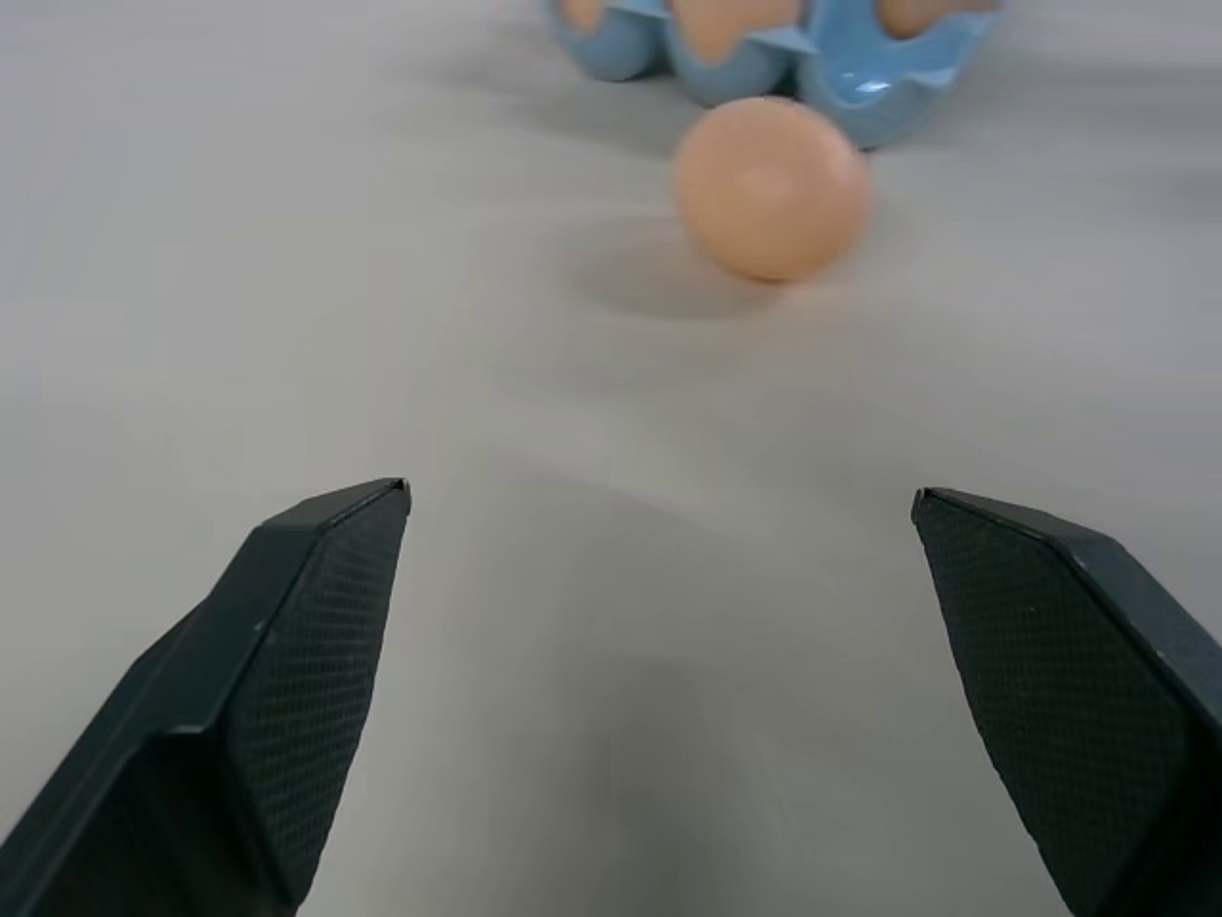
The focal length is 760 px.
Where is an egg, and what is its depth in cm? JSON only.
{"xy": [770, 188], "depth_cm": 16.8}
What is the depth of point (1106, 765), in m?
0.064
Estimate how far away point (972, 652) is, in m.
0.087
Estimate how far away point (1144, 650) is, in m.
0.061
